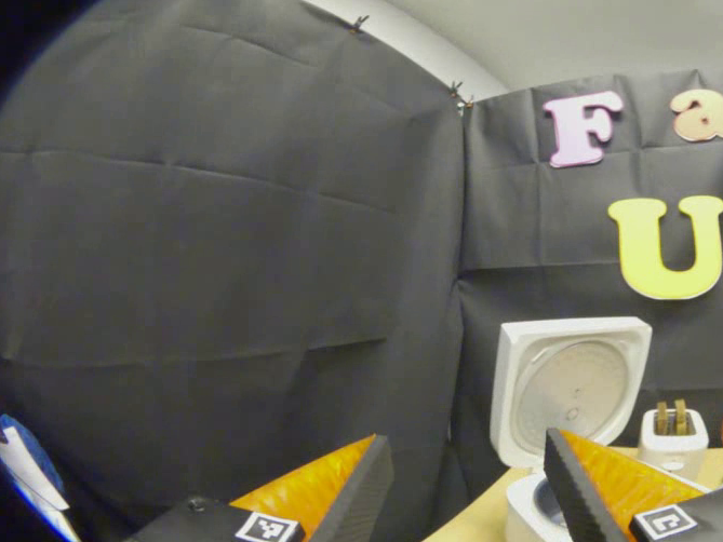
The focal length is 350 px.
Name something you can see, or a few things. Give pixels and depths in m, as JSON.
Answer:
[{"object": "holder", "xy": [672, 441], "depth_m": 0.362}]

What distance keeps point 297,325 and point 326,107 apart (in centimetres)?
67.6

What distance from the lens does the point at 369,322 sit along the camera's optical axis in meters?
0.969

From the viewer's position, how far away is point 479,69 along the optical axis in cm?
273.0

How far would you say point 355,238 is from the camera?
0.956 metres

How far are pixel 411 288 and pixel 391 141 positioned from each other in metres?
0.555

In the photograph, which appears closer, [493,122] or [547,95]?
[547,95]

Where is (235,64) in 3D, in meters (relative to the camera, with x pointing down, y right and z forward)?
(-0.578, -0.367, 0.683)

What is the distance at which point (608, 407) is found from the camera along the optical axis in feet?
1.356

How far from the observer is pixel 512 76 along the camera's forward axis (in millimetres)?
2745

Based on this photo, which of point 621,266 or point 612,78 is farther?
point 612,78

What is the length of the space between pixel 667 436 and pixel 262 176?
3.528 feet

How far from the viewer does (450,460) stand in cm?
111.8

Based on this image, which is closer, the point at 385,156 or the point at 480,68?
the point at 385,156

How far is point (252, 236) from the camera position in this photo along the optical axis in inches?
29.62

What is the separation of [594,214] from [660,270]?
29.8cm

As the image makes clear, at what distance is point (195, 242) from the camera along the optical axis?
2.168 ft

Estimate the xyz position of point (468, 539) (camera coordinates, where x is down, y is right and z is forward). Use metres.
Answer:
(0.525, 0.138, 0.400)
